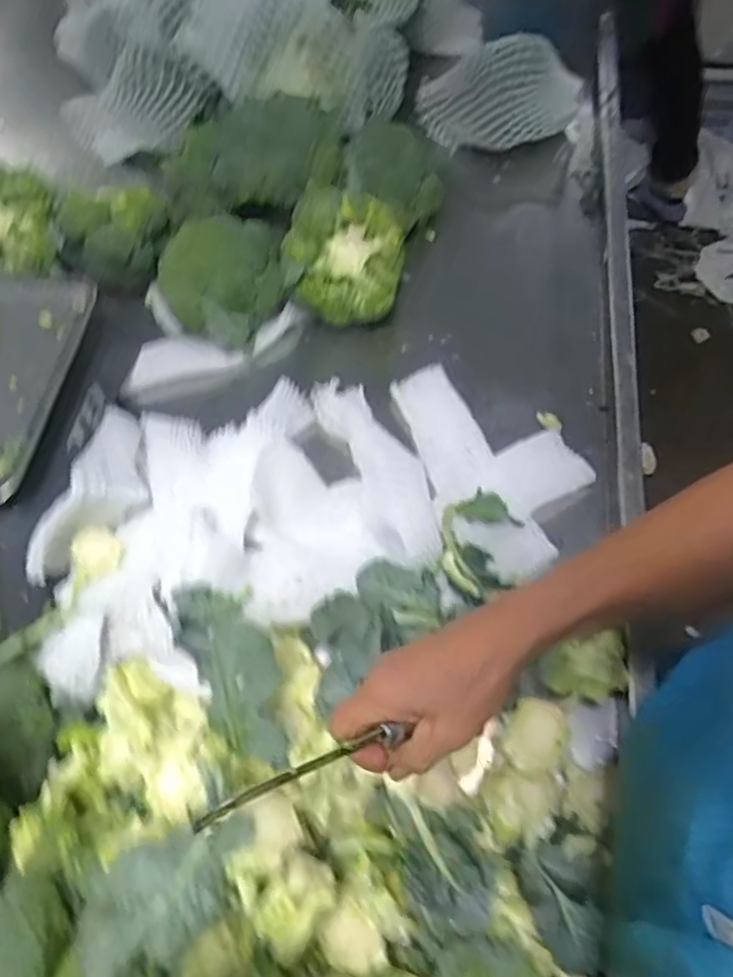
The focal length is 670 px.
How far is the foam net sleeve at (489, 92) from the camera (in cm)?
83.8
